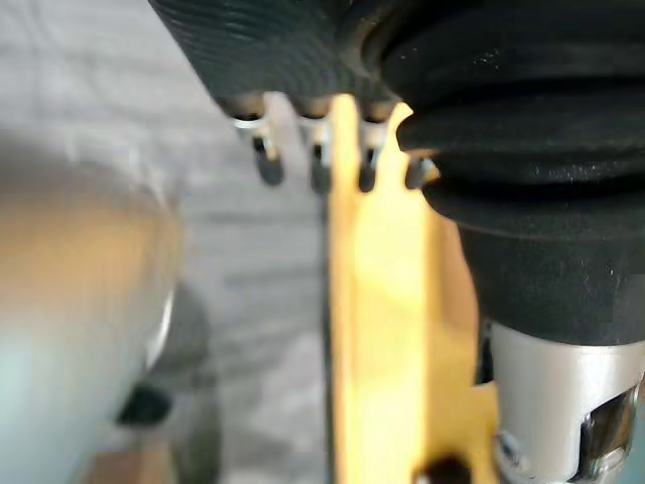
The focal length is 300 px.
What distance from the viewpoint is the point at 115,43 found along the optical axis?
1.519 ft

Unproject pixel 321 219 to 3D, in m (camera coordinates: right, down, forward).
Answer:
(-0.021, -0.068, 0.641)

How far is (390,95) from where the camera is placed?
0.100 metres

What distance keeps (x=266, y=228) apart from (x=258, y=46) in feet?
1.704

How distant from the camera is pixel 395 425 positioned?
50.7 cm

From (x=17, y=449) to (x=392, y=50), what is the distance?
146mm

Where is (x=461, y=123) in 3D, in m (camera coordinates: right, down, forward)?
(0.026, -0.026, 0.061)

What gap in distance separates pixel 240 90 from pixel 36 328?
4.04 inches

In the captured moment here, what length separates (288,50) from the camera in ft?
0.282

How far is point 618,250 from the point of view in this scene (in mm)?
58

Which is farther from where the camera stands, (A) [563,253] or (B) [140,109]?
(B) [140,109]

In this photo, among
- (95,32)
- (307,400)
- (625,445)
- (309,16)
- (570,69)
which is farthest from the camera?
(307,400)

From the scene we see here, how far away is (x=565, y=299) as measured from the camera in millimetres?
67

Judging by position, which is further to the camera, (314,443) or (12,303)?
(314,443)

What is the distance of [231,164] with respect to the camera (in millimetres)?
552

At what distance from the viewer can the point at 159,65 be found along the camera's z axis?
0.490 meters

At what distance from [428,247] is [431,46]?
0.465 meters

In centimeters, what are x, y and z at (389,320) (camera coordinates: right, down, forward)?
(9.1, 10.8, 48.0)

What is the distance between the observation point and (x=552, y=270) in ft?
0.216

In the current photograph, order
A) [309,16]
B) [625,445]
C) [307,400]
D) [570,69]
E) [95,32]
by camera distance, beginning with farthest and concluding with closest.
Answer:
[307,400] > [95,32] > [625,445] > [309,16] > [570,69]

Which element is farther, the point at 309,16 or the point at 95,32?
the point at 95,32

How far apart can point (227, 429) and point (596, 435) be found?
0.659 meters

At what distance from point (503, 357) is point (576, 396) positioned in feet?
0.064
